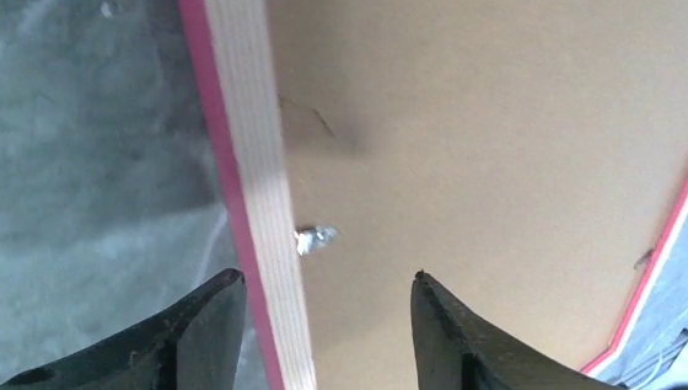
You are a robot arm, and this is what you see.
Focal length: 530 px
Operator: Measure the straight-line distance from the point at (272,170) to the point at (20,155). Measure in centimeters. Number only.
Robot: 6.3
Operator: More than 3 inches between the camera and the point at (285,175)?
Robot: yes
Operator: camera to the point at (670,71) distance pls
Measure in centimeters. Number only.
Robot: 27.7
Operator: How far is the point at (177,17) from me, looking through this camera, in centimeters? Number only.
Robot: 13.4
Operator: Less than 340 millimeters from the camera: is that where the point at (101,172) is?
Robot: yes
